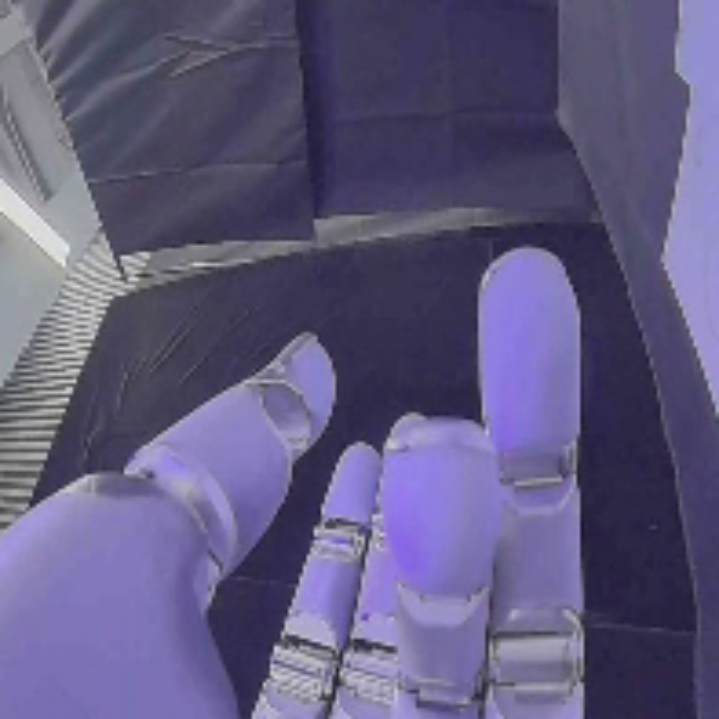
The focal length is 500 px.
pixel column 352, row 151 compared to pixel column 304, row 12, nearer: pixel column 304, row 12
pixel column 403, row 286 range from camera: 1.22m
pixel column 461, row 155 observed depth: 1.18m
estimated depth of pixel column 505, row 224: 1.28m
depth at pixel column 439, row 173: 1.22m
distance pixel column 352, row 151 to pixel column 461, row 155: 0.25m
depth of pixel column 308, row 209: 1.26m
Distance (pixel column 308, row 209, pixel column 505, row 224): 0.49m
